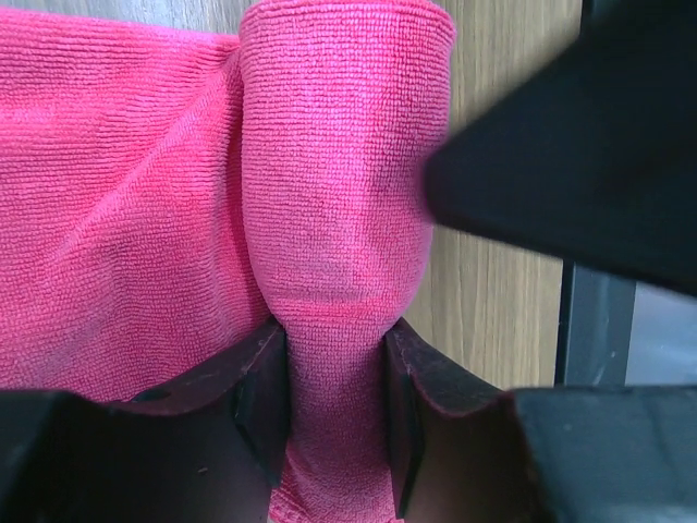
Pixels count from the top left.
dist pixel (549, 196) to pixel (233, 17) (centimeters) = 10.5
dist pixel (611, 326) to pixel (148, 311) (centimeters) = 37.8
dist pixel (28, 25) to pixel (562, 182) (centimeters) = 11.4
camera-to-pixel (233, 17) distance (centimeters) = 12.3
